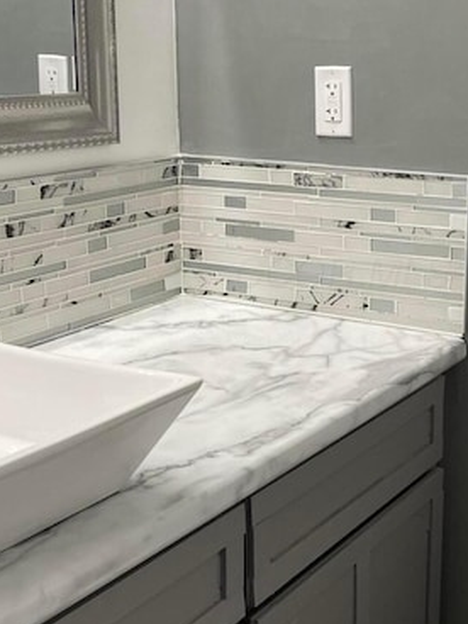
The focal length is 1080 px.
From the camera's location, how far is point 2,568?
109 cm

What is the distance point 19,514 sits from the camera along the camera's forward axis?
3.55ft

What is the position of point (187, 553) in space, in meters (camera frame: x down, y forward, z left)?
(0.28, 1.27, 0.05)

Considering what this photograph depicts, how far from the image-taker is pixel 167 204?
2.11m

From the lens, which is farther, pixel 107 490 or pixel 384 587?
pixel 384 587

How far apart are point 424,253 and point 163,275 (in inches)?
21.2

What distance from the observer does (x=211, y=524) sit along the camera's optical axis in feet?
4.31

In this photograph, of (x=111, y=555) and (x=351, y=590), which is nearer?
(x=111, y=555)

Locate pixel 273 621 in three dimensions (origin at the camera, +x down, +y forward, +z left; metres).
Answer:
(0.41, 1.46, -0.05)

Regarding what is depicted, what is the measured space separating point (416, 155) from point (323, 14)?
0.30 metres

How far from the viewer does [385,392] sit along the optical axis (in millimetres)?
1614

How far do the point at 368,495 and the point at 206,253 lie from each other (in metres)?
0.67

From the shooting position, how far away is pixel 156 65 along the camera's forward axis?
2046 mm

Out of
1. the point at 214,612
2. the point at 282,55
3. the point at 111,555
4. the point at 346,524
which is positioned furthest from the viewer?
the point at 282,55

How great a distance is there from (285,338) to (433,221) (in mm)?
326

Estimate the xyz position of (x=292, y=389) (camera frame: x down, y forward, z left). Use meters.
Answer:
(0.12, 1.62, -0.09)

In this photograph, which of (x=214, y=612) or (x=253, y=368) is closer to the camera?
(x=214, y=612)

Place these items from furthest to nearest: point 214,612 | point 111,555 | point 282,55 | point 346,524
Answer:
point 282,55 → point 346,524 → point 214,612 → point 111,555

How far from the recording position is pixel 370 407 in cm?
157

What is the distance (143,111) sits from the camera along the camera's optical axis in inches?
80.0

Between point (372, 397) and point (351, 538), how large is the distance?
22cm

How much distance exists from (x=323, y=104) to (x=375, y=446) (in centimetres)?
63

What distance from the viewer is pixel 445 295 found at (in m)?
1.85
